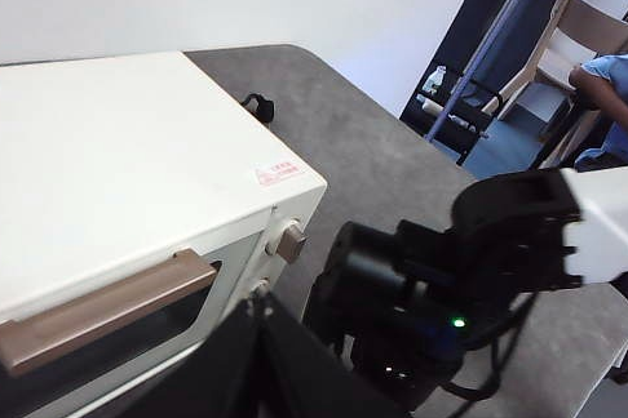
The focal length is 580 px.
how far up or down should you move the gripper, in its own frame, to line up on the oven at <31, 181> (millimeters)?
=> 47 down
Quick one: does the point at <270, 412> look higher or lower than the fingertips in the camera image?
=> lower
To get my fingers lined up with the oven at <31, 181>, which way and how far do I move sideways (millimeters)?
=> 140 to the left
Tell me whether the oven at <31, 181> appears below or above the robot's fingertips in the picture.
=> above
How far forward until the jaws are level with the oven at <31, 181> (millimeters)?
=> 234
